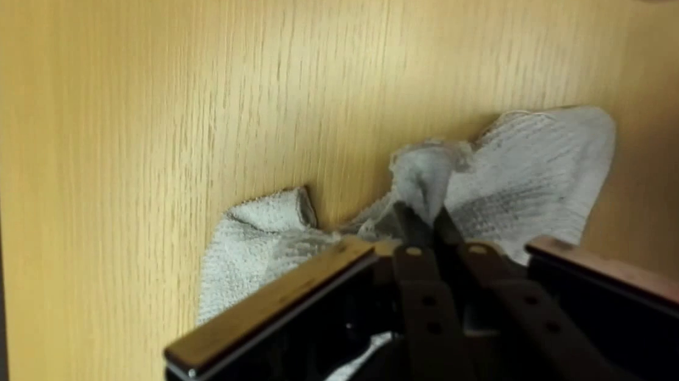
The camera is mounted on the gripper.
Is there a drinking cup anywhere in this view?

No, none visible

Measure the straight-line distance from point (259, 49) to point (474, 235). Use centimeters. Just the number.

18.1

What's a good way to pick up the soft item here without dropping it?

Pinch a raised fold of the fabric firmly and lift it slowly.

Are the camera and the towel located at (523, 168) more than 11 centimeters apart? Answer yes or no.

yes

Depth check: is point (271, 75) in front of point (461, 258) from the camera's point of view? Answer yes or no.

no

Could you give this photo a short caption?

Gripper pinching a grey cloth

how far is it the towel located at (523, 168) to point (330, 268)
Use centimeters. Just the number.

18.4

